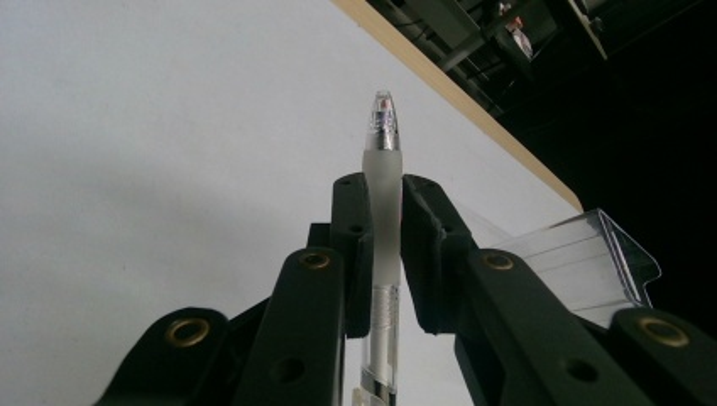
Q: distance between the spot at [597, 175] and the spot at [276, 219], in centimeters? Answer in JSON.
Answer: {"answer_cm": 139.1}
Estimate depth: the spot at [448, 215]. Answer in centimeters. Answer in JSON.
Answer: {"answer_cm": 8.6}
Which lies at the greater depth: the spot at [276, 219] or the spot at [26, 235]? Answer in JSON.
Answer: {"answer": "spot at [276, 219]"}
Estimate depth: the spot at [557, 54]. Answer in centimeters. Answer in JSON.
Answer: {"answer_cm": 191.8}
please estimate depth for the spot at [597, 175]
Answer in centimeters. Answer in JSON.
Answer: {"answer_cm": 126.7}
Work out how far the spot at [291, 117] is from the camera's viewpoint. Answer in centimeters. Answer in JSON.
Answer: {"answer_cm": 22.6}
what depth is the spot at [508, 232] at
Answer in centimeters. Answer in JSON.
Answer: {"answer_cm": 37.6}
